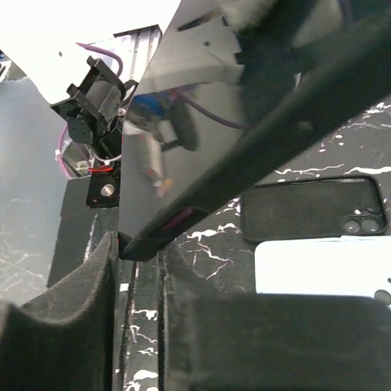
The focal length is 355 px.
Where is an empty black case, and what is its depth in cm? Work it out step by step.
Pixel: (310, 208)
Endpoints: (240, 214), (383, 203)
Span in pixels = sqrt((383 - 240)^2 + (214 - 203)^2) = 143 px
True span ≈ 15.3 cm
Depth = focal length * true span / span in pixels = 355 * 15.3 / 143 = 38.0 cm
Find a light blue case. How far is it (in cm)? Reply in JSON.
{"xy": [334, 273], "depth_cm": 35.8}
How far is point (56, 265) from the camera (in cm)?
48.0
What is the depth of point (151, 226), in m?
0.104
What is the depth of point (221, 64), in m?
0.077
